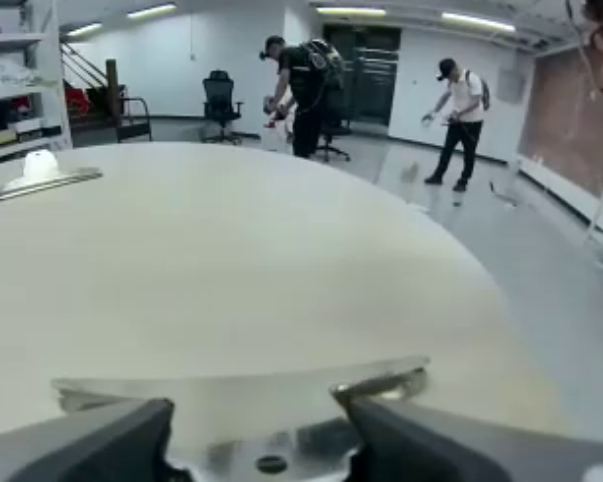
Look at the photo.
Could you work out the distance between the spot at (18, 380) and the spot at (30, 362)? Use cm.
1.3 centimeters.
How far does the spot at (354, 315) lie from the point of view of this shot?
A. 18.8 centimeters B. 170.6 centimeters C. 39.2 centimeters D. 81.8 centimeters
A.
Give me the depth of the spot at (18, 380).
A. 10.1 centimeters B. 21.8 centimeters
A.
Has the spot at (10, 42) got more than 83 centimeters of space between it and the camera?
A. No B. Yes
B.
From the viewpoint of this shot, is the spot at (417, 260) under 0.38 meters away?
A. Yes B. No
A.
